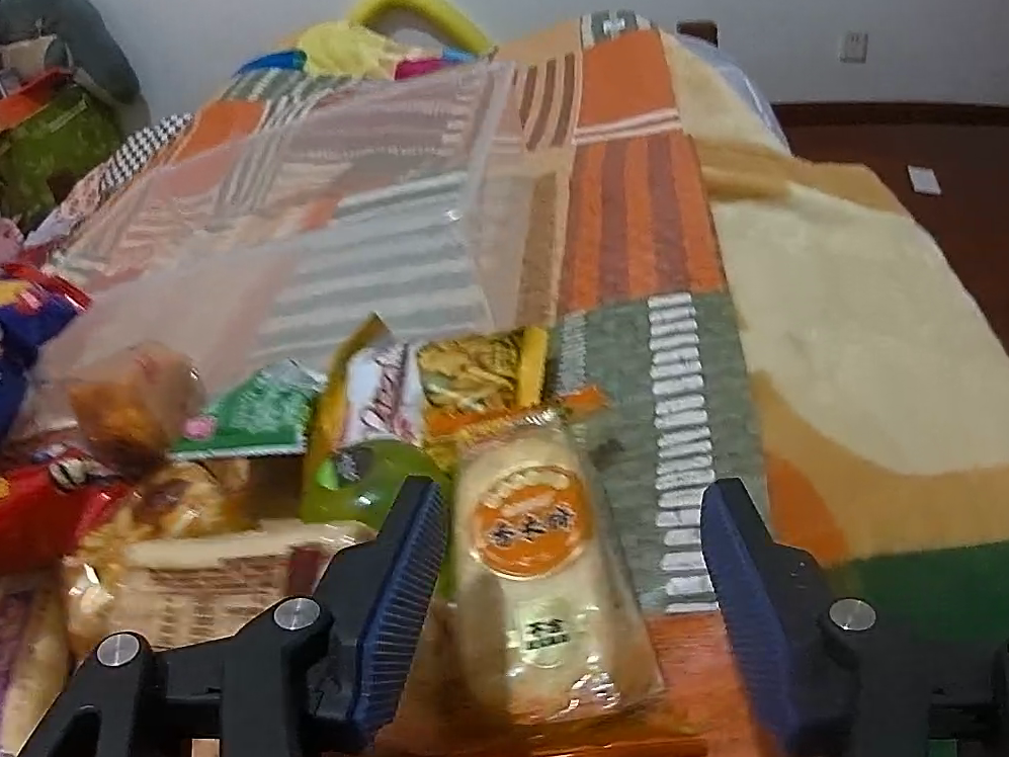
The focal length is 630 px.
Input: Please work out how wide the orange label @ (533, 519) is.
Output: Around 2.9 cm
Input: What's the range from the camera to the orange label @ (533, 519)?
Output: Around 14.4 cm
